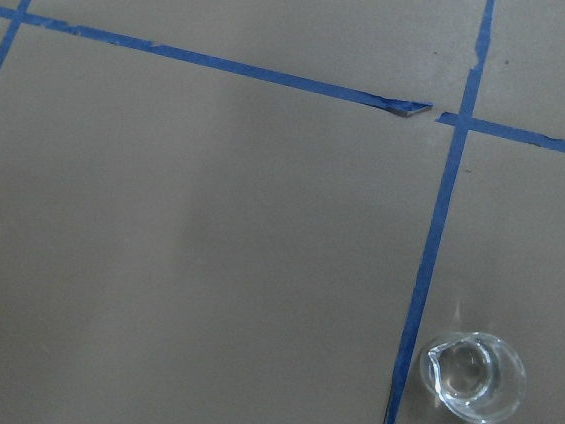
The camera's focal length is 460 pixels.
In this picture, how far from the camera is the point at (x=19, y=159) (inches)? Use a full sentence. In camera coordinates, the point at (x=19, y=159) has a depth of 15.1 in.
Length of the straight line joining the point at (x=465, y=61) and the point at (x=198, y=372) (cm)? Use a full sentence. Between the point at (x=465, y=61) and the point at (x=198, y=372), the distance is 31.4 cm.
